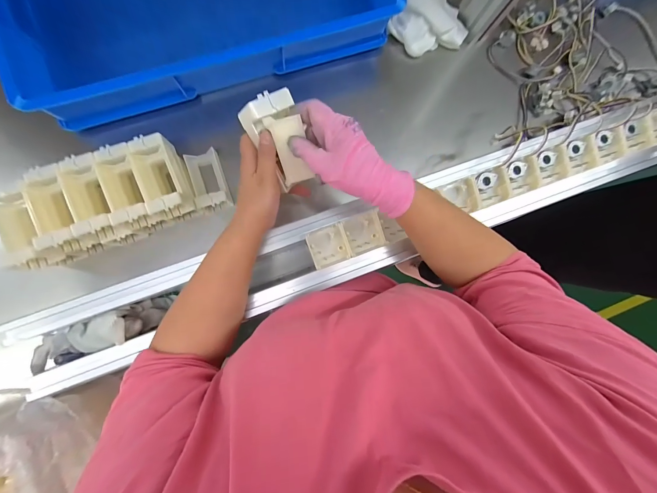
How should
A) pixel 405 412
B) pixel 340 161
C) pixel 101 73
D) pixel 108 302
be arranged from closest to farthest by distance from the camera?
pixel 405 412, pixel 340 161, pixel 108 302, pixel 101 73

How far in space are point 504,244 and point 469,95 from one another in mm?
502

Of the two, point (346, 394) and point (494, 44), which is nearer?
point (346, 394)

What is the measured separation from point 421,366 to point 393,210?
16.3 centimetres

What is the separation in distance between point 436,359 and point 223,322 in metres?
0.220

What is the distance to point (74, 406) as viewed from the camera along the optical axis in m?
0.427

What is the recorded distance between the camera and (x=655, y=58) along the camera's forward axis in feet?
2.036

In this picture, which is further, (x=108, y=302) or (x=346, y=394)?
(x=108, y=302)

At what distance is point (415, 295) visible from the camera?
0.293m

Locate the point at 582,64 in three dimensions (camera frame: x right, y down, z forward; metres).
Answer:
(0.512, -0.367, 0.578)

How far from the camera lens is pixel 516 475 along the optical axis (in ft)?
0.501

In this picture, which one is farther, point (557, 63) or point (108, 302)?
point (557, 63)

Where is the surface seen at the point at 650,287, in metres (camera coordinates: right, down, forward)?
(0.813, 0.104, 0.725)

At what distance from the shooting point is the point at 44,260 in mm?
418

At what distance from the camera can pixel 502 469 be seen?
157mm

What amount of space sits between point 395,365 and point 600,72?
2.558 feet

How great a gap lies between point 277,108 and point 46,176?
376 millimetres

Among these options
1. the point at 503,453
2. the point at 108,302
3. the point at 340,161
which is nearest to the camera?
the point at 503,453

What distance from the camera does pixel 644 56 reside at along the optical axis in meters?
0.631

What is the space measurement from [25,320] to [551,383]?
54.7 cm

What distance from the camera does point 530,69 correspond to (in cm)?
58.4

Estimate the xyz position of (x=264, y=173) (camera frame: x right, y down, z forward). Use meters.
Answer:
(-0.069, -0.080, 0.310)

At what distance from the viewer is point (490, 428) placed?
172mm
